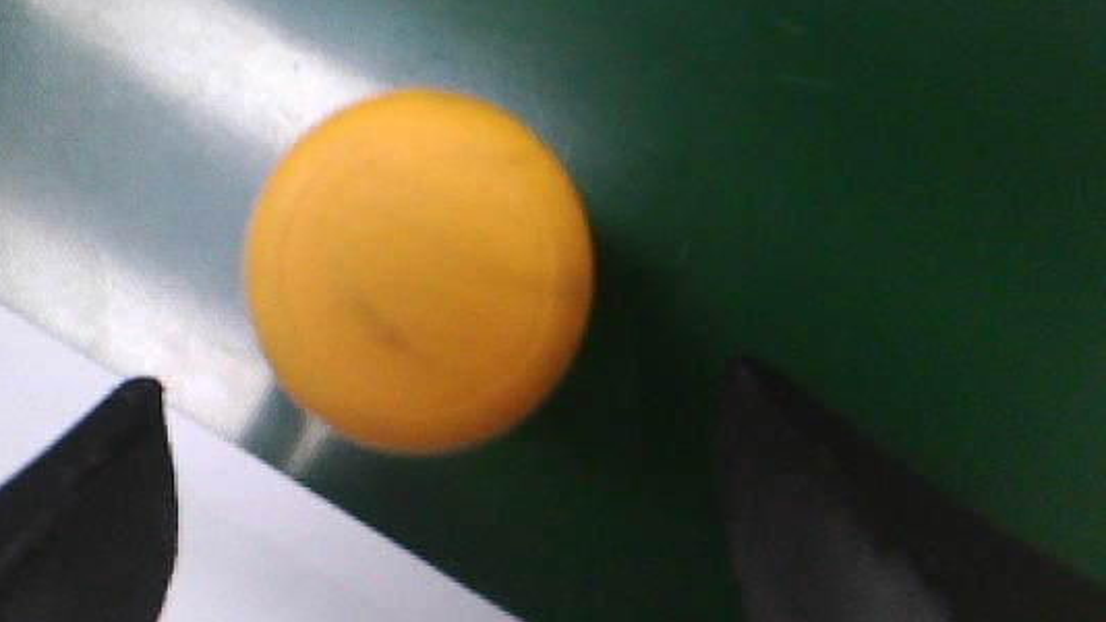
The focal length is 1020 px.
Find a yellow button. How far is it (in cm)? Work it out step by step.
Pixel: (423, 264)
Edges: (420, 92), (420, 453)
Size in pixels = 453 - 92 = 361 px
True size ≈ 4.0 cm
Depth = focal length * true size / size in pixels = 1020 * 4.0 / 361 = 11.3 cm
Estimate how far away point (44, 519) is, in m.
0.083
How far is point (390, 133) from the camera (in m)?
0.112
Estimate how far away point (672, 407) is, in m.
0.178
